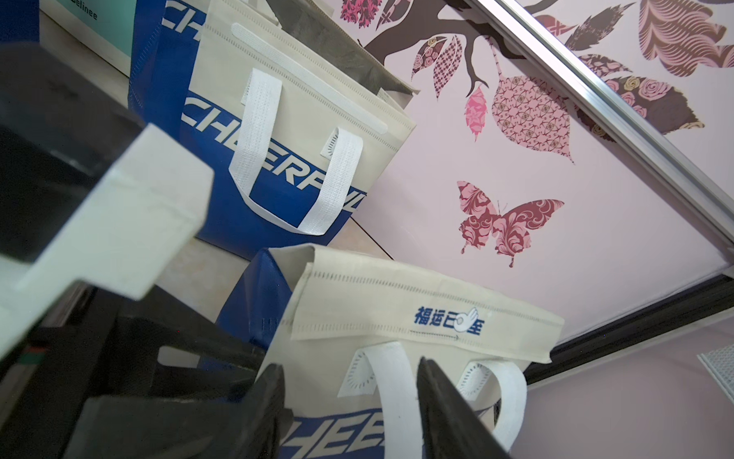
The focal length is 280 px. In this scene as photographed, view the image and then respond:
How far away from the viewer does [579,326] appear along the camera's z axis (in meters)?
0.58

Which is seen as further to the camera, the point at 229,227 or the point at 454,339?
the point at 229,227

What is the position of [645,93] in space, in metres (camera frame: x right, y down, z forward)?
(0.400, -0.183, 0.419)

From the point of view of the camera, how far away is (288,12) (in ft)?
0.85

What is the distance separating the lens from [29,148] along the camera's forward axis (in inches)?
1.93

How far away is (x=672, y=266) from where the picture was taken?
0.49 m

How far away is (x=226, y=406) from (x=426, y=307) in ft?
0.32

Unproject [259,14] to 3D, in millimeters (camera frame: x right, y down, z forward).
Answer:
(-88, -165, 216)

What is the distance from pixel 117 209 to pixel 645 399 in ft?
2.17

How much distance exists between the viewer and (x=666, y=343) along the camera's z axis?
1.585 feet

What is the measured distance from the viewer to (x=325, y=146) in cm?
27.7

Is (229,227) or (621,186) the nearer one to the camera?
(229,227)

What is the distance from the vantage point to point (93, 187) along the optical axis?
0.06m

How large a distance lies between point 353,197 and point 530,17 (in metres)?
0.38

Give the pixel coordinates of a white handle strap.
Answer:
(393,393)

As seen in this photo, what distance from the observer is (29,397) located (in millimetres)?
76

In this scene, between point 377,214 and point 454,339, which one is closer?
point 454,339

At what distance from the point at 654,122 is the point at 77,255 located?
63.1cm
